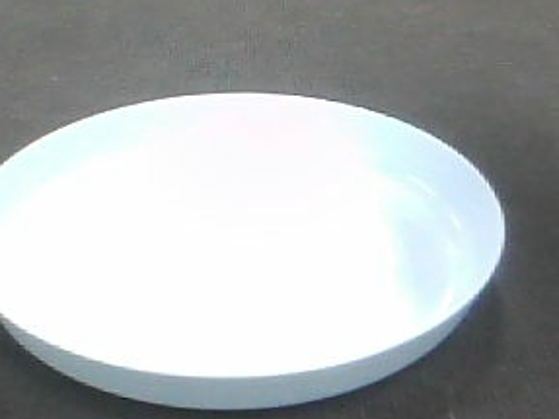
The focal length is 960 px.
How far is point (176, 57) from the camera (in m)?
0.531
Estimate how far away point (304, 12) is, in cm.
59.7
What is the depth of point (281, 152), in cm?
41.1
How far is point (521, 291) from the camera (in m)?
0.322
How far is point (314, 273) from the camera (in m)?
0.324
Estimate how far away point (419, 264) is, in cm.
33.1
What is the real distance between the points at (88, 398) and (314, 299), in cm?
8.0
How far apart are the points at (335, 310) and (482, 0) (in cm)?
35.4
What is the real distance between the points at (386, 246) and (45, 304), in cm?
11.9
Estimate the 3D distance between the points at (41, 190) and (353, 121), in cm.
13.1
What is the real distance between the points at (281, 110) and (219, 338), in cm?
14.3
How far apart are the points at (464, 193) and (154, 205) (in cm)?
11.7
